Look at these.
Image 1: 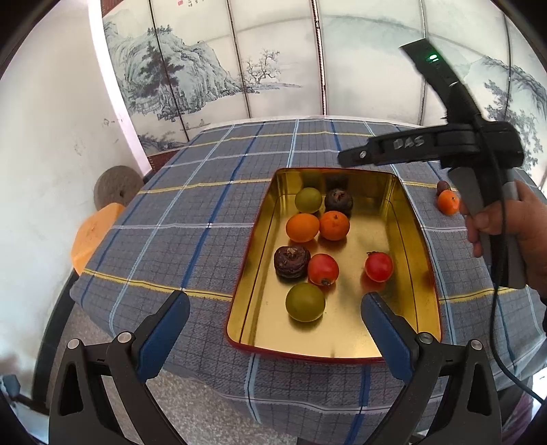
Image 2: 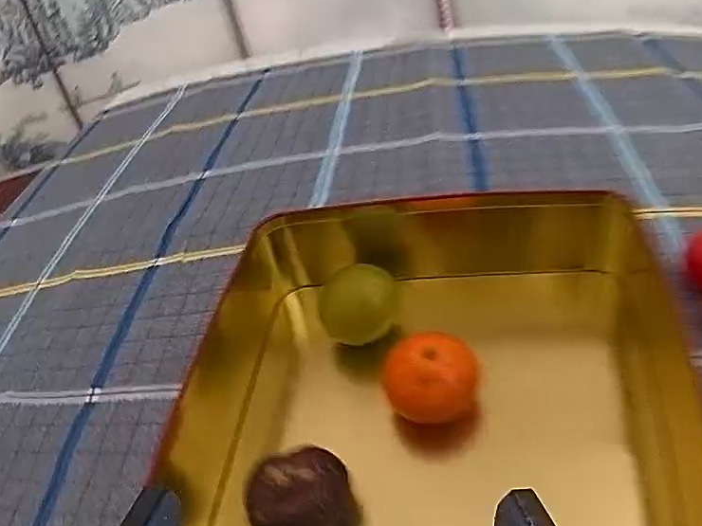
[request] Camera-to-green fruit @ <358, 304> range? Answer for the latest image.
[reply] Approx. 25.3 centimetres.
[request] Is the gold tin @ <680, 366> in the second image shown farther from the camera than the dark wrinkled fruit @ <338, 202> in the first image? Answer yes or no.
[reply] No.
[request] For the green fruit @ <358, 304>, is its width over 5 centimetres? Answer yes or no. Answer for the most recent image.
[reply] No.
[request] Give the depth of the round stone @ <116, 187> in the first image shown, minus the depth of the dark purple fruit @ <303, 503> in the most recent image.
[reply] 102.8 centimetres.
